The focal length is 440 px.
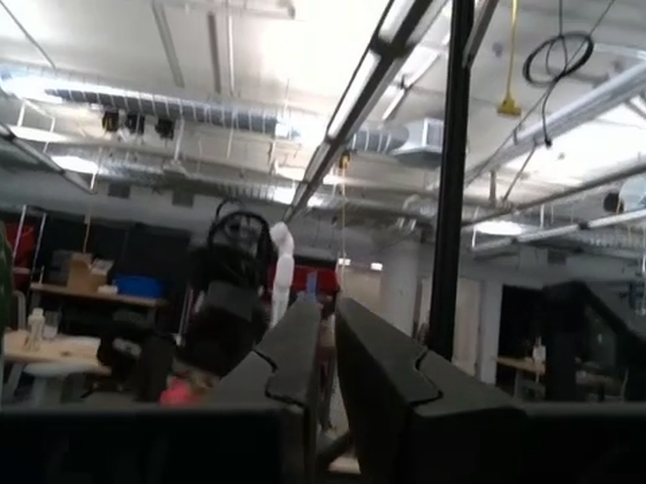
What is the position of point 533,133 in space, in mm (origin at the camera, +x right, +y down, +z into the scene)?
(1510, -782, 3269)

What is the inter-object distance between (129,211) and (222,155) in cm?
125.0

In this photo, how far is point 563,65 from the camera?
2.519 m

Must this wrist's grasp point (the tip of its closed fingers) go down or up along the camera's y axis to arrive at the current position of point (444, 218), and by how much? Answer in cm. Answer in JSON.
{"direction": "up", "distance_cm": 6.5}

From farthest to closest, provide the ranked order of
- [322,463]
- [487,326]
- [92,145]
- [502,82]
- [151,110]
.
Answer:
[487,326]
[92,145]
[151,110]
[502,82]
[322,463]

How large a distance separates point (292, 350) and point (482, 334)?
5.279 meters

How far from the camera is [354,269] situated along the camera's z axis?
16.383 feet

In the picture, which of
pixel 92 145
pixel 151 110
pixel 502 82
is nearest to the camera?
pixel 502 82

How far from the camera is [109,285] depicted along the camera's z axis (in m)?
3.492

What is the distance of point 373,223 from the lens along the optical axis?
5142 millimetres

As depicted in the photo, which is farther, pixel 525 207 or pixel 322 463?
pixel 525 207

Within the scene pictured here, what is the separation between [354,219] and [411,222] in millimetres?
672

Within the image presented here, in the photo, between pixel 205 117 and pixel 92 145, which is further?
pixel 92 145

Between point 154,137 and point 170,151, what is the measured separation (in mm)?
218

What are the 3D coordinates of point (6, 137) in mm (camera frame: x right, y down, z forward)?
(-3100, -1024, 3992)

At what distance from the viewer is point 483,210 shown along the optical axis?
16.285ft

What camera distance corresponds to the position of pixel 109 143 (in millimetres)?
4277

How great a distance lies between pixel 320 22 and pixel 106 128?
2467 mm

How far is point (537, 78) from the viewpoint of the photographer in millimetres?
2570

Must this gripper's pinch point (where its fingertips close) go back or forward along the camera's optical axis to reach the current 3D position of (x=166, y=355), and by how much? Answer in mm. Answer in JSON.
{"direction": "forward", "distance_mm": 273}

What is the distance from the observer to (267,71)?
326.3 cm

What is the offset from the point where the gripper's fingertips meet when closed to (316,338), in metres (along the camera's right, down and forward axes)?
(-0.002, -0.002, -0.027)

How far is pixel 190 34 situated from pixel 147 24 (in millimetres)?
293

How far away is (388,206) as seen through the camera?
5110 millimetres

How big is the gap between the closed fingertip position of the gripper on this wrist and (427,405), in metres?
0.053

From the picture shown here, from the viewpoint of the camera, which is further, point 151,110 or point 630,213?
point 630,213

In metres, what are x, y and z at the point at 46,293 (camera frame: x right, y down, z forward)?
(-2.238, 0.419, 3.328)
